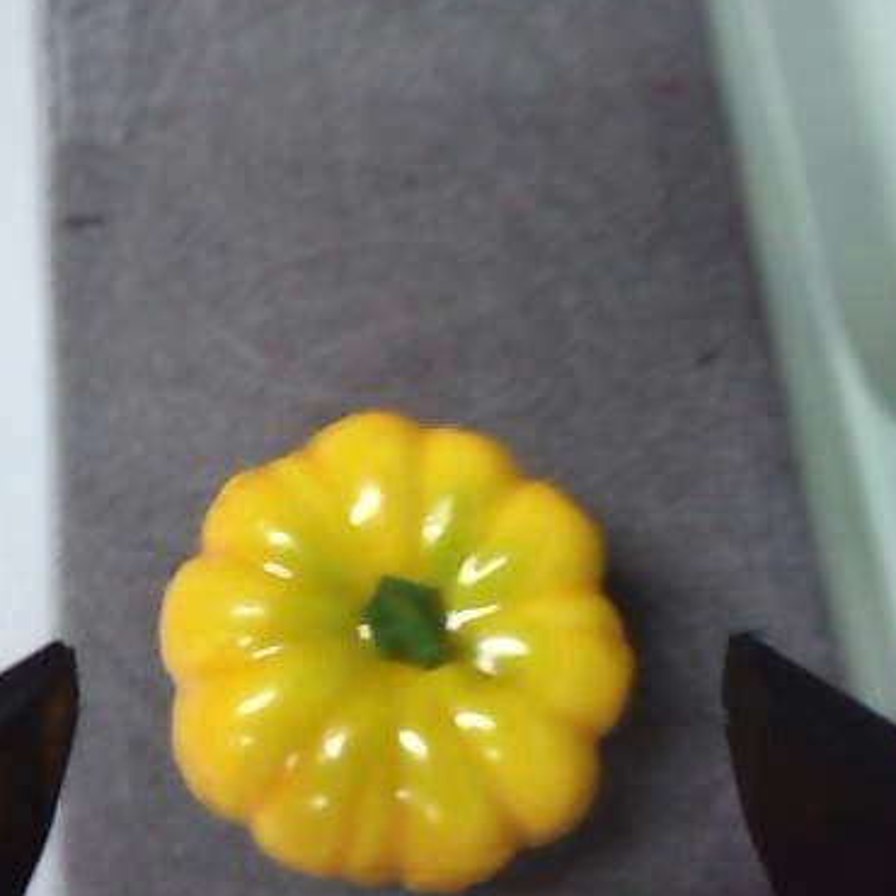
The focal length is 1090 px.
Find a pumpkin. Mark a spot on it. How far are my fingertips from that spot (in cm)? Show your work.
Where the fingertips would meet: at (408, 675), depth ≈ 12.3 cm
Pumpkin: at (398, 647), depth ≈ 15.7 cm
Forward = object depth - fingertip depth = 15.7 - 12.3 = 3.4 cm
Right of the fingertips ≈ -0.1 cm
Down from the fingertips ≈ 0.4 cm
Straight-line distance = sqrt(forward^2 + right^2 + down^2) = sqrt(3.4^2 + (-0.1)^2 + 0.4^2) = 3.4 cm
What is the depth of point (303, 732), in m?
0.150
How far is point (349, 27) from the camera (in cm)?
26.3
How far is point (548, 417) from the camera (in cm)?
23.6
